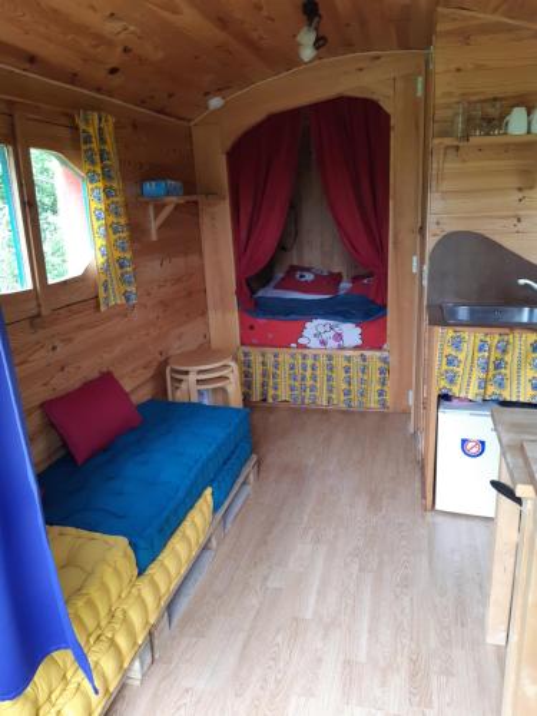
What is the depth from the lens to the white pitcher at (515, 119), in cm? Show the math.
Edges: (516, 106), (516, 135)
Actual size parallel to the image plane ~ 13.3 cm
Size in pixels = 135 - 106 = 29 px
Focal length ~ 560 px
Distance = focal length * actual size / size in pixels = 560 * 13.3 / 29 = 256.8 cm
